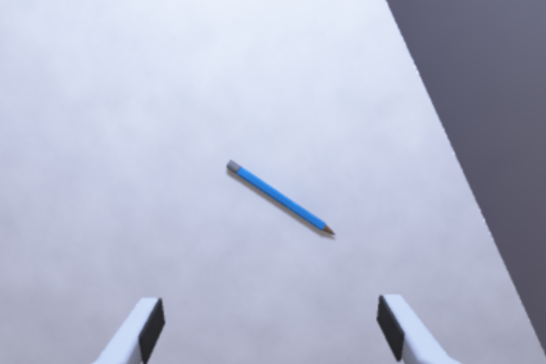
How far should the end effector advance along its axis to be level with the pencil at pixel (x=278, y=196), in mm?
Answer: 185 millimeters.
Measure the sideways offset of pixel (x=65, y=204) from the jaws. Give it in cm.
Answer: Left 20.1 centimeters.
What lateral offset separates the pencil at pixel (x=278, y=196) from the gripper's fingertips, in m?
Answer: Right 0.010 meters.
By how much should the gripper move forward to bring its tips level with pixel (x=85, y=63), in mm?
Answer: 221 millimeters.
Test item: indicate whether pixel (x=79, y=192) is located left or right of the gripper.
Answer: Left.
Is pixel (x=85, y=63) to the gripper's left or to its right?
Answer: Left.
